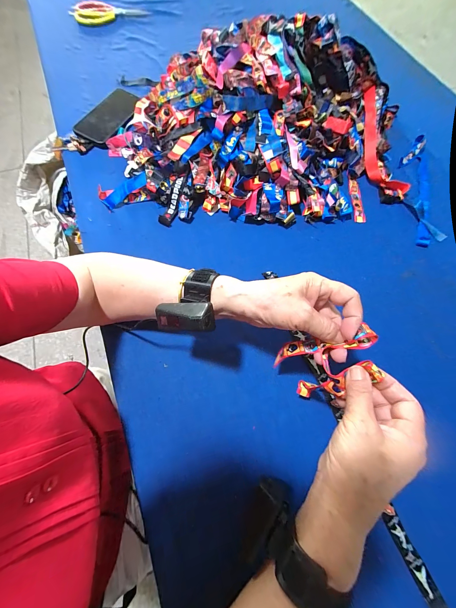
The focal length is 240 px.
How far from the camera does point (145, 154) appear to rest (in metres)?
0.44

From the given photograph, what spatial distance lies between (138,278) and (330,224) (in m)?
0.37

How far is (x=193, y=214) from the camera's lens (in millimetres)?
451

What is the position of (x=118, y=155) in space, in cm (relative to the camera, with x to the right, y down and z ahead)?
(-22.9, -30.9, 49.9)

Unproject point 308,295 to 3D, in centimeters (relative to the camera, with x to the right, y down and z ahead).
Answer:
(8.7, -0.9, 25.8)

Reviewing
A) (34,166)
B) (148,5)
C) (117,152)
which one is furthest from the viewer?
(34,166)

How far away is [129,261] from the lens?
0.32 meters

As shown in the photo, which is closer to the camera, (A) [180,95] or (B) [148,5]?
(A) [180,95]

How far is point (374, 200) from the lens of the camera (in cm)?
49.2

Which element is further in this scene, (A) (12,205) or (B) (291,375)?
(A) (12,205)

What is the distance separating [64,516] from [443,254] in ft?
2.16

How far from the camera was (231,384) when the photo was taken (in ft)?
1.13

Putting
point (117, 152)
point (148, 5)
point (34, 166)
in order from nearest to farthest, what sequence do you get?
point (117, 152)
point (148, 5)
point (34, 166)

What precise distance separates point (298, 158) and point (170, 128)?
0.25 meters

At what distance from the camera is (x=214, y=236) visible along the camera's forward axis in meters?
0.46

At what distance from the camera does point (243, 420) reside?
32.6 cm

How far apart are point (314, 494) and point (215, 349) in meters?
0.20

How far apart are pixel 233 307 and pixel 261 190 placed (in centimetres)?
27.5

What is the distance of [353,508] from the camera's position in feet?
0.63

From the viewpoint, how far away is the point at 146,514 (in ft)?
0.95

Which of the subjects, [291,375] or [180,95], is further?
[180,95]

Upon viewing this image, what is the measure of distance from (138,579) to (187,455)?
210 mm

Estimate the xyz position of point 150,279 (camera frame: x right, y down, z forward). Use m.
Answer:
(-0.098, -0.031, 0.304)
